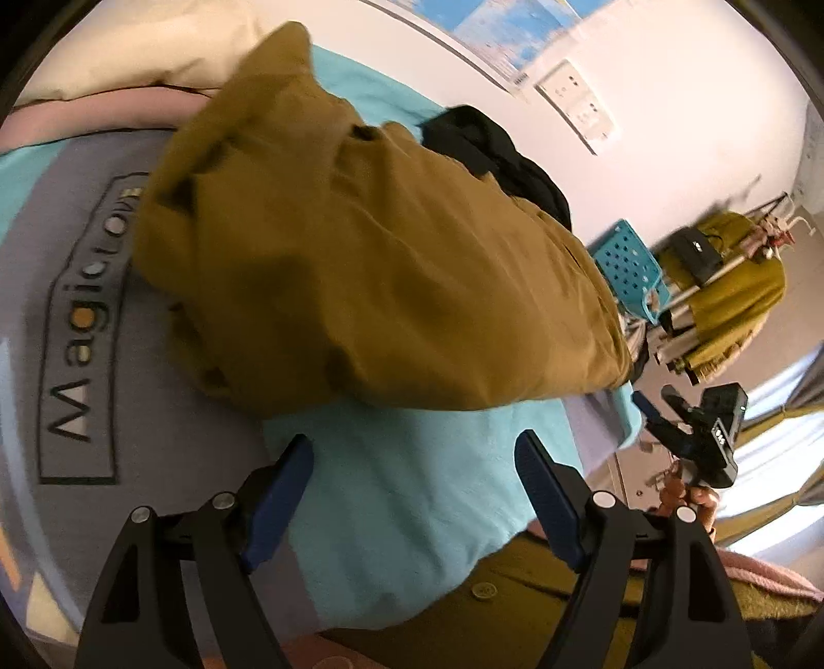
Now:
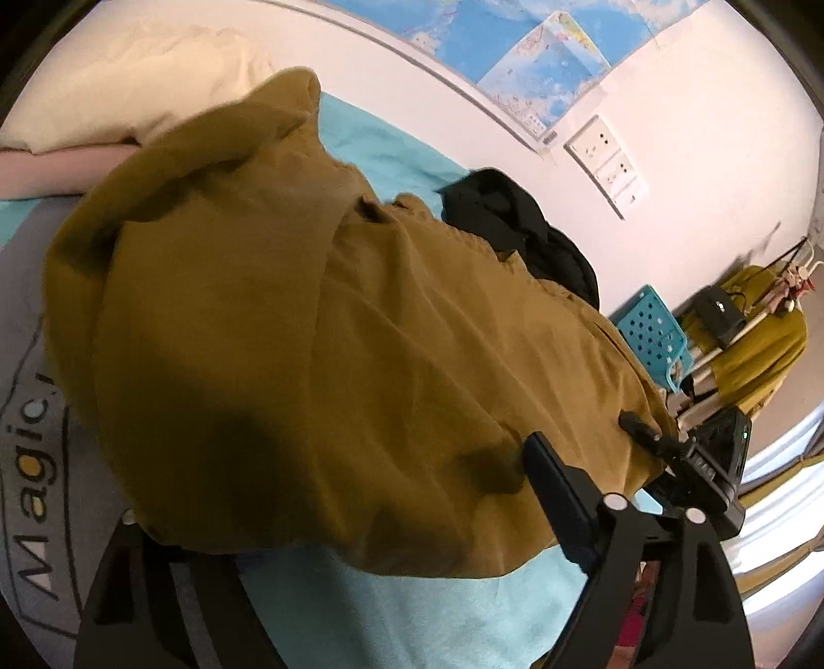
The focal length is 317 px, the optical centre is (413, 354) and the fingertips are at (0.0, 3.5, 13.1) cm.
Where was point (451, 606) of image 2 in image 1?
[450, 438]
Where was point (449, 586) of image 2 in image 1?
[447, 423]
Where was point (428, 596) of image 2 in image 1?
[430, 430]
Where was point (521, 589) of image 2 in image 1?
[509, 438]
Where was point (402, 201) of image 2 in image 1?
[388, 128]
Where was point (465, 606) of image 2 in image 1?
[462, 441]
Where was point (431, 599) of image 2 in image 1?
[433, 431]
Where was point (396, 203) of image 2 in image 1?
[382, 128]
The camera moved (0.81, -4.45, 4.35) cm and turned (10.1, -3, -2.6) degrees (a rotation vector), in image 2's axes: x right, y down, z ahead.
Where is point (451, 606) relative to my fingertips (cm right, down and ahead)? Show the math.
In image 1: (450, 438)
Lens distortion: too large to triangulate
Depth by eye ≈ 11.4 cm
Right of the camera ≈ 1.8 cm
Down from the camera ≈ 11.9 cm
Offset = (right, down, depth) - fingertips = (1.8, 11.9, 11.4) - (0.0, 3.5, 13.1) = (1.8, 8.4, -1.7) cm
Between the fingers? no
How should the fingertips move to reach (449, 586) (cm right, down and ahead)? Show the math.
In image 1: (447, 423)
Lens distortion: too large to triangulate
Depth by eye ≈ 12.0 cm
Right of the camera ≈ 1.7 cm
Down from the camera ≈ 10.9 cm
Offset = (right, down, depth) - fingertips = (1.7, 10.9, 12.0) - (0.0, 3.5, 13.1) = (1.7, 7.4, -1.1) cm
Between the fingers? no
